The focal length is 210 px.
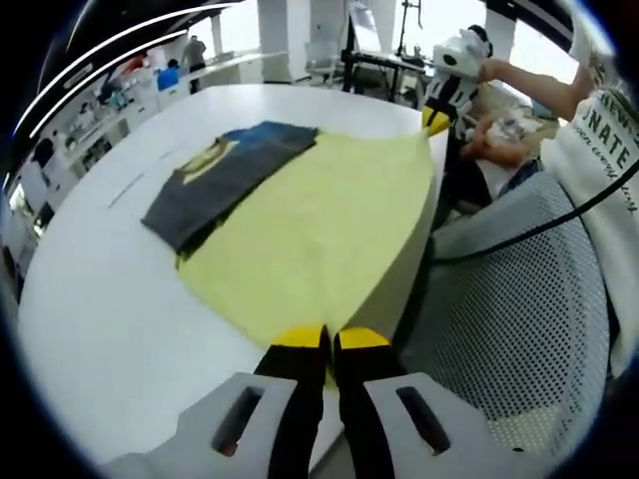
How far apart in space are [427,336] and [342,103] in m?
0.592

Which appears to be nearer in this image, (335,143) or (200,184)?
(200,184)

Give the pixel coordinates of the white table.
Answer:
(101, 328)

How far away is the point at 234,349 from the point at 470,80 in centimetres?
47.6

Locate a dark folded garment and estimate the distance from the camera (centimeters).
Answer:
[225,176], 30.3 centimeters

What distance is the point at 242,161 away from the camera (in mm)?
324

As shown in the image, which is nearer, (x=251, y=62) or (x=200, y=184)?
(x=200, y=184)

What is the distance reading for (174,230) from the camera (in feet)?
0.777

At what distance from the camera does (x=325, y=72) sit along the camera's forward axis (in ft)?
7.888

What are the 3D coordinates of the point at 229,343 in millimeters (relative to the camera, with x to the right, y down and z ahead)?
(-95, 103, 166)

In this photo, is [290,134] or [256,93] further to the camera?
[256,93]

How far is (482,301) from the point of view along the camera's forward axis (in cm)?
12.8

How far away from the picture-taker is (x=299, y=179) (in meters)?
0.295

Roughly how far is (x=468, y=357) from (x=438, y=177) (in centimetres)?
30.1

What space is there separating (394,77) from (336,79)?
1.083 m

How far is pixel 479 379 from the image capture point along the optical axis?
8.7cm

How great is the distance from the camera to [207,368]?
0.486 feet

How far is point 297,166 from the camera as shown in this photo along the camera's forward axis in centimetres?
31.5

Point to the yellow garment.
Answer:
(319,234)

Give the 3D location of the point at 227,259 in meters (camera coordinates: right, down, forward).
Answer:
(-0.112, 0.027, 0.215)
